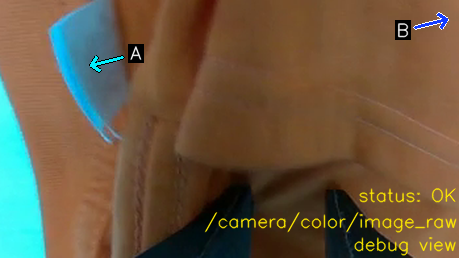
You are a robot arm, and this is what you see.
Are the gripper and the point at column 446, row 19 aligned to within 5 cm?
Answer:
Nope
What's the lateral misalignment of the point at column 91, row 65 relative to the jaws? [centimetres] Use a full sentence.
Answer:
Measured left/right from the fingertips, the point at column 91, row 65 sits 4.5 cm to the left.
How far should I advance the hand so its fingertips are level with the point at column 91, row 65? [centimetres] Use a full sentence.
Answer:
In the pointing direction, the distance still to close between the jaws and the point at column 91, row 65 is 0.8 cm.
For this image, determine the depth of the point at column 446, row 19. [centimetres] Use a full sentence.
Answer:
By my estimate, the point at column 446, row 19 is 12.2 cm from the camera.
